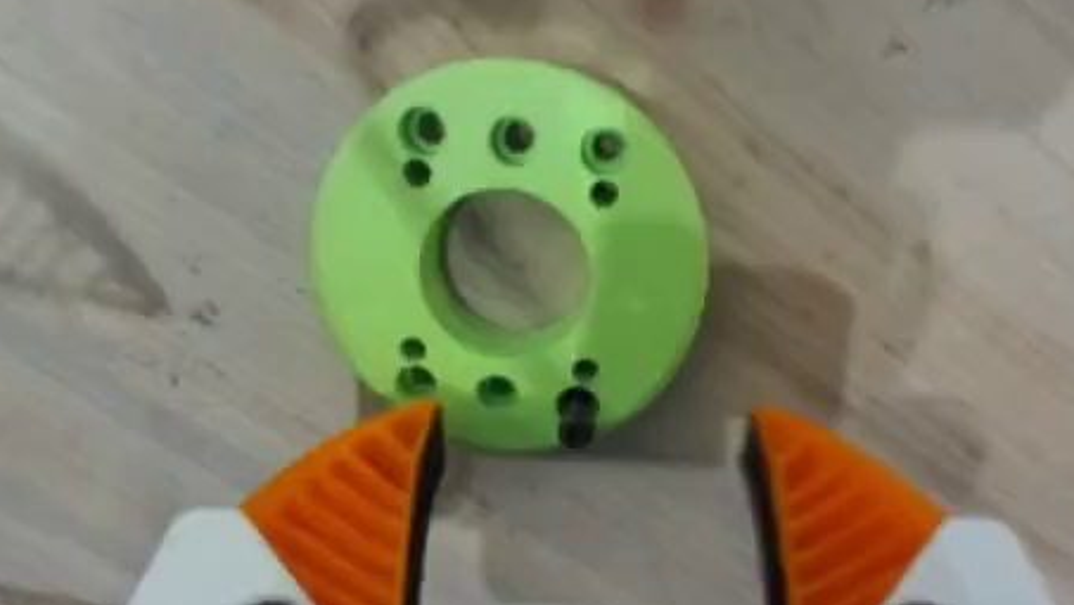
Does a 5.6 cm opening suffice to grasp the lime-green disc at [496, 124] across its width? nope
